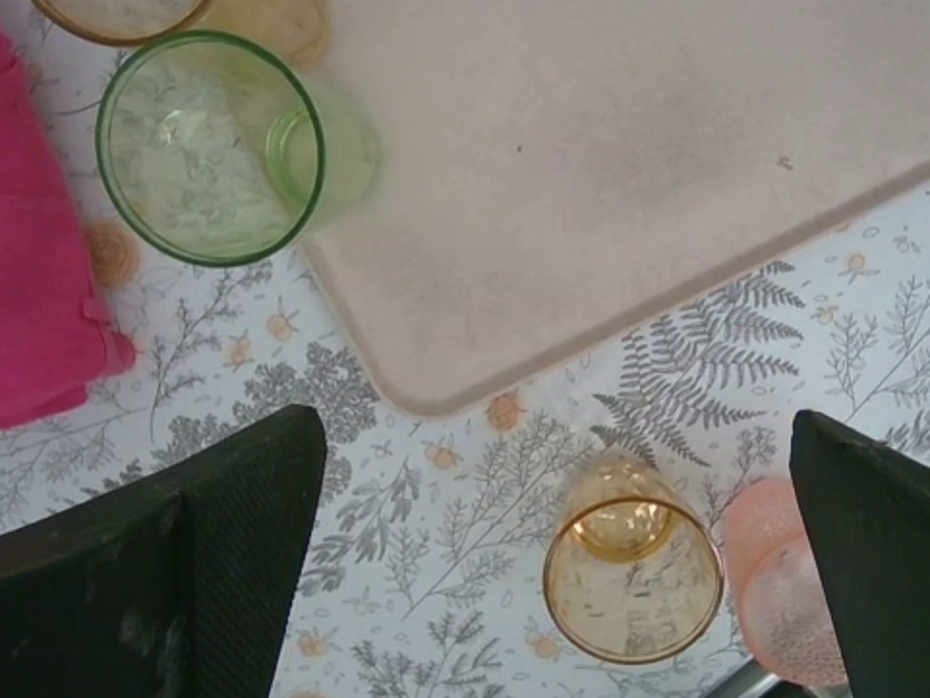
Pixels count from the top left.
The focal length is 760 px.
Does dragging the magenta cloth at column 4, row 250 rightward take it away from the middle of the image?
No.

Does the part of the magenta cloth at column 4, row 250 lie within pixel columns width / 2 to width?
No.

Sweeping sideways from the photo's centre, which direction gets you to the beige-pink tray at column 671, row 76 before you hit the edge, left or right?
Right.

